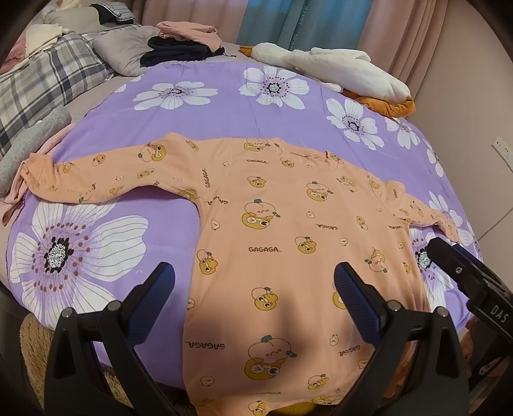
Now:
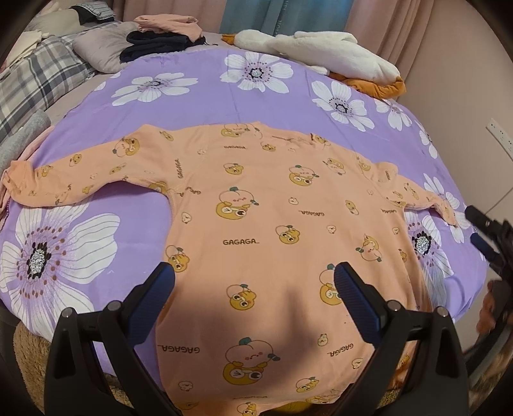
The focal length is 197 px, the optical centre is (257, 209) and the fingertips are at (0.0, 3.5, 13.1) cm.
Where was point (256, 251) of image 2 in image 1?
[277, 259]
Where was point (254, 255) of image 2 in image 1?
[276, 262]
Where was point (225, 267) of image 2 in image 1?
[250, 271]
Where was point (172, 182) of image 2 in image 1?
[201, 191]
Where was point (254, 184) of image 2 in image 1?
[276, 198]
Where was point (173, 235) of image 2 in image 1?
[203, 240]
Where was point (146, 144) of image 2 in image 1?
[173, 151]
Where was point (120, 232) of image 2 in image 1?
[148, 234]
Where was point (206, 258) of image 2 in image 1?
[233, 262]
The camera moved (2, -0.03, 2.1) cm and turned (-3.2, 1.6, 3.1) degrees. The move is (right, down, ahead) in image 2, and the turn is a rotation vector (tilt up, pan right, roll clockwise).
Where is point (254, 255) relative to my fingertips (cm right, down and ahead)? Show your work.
Match in image 1: (276, 262)
Lens distortion: small
Without the rotation = (276, 262) rotated by (3.2, -1.6, -3.1) degrees = (273, 249)
Shift in x = 273 − 254 = 19 px
Pixels from centre = 273 − 257 = 16 px
Depth = (focal length × move right − pixels from centre × move ahead) ÷ shift = (197 × 2 − 16 × 2.1) ÷ 19 = (394 − 33.6) ÷ 19 = 360.4 ÷ 19 = 19.0 cm
Right of the camera ≈ -0.3 cm
Down from the camera ≈ 4.6 cm
Offset = (right, down, depth) − fingertips = (-0.3, 4.6, 19.0) − (0.0, 3.5, 13.1) = (-0.3, 1.1, 5.9) cm
Between the fingers? no
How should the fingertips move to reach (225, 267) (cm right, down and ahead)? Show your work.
Match in image 1: (250, 271)
Lens distortion: small
Without the rotation = (250, 271) rotated by (3.2, -1.6, -3.1) degrees = (248, 260)
Shift in x = 248 − 225 = 23 px
Pixels from centre = 248 − 257 = -9 px
Depth = (focal length × move right − pixels from centre × move ahead) ÷ shift = (197 × 2 − (-9) × 2.1) ÷ 23 = (394 − (-18.9)) ÷ 23 = 412.9 ÷ 23 = 18.0 cm
Right of the camera ≈ -3.0 cm
Down from the camera ≈ 5.5 cm
Offset = (right, down, depth) − fingertips = (-3.0, 5.5, 18.0) − (0.0, 3.5, 13.1) = (-3.0, 2.0, 4.9) cm
Between the fingers? no
